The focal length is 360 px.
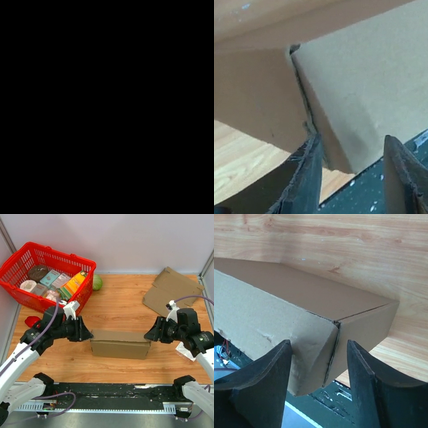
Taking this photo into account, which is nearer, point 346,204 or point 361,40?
point 361,40

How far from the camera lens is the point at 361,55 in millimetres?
162

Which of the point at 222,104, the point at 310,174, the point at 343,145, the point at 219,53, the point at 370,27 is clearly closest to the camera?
the point at 310,174

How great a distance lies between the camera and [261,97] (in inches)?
7.69

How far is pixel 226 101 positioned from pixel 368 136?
13.8 cm

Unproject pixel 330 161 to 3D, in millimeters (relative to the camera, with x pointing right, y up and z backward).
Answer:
(5, -23, -155)

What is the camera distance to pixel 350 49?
0.16 metres

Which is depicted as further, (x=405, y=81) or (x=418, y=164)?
(x=405, y=81)

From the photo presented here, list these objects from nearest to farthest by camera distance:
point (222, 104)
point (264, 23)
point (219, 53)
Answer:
point (219, 53) < point (222, 104) < point (264, 23)

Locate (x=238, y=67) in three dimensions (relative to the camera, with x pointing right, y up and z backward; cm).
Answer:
(-4.6, 2.3, -20.9)

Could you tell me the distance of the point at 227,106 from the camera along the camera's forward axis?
0.859 ft

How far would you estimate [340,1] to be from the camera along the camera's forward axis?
37.2 centimetres

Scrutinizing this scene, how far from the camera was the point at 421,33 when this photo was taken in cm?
17.9

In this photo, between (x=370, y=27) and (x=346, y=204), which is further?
(x=346, y=204)

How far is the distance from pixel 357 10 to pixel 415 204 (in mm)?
163

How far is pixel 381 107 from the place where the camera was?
0.523 ft

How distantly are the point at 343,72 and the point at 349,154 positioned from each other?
36 mm

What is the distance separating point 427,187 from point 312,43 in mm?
85

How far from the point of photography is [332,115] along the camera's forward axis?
149 millimetres

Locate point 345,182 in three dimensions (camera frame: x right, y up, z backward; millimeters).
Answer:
(27, -84, -401)

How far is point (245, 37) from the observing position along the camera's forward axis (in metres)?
0.28

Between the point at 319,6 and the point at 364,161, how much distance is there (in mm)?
246

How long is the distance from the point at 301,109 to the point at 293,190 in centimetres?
7.2
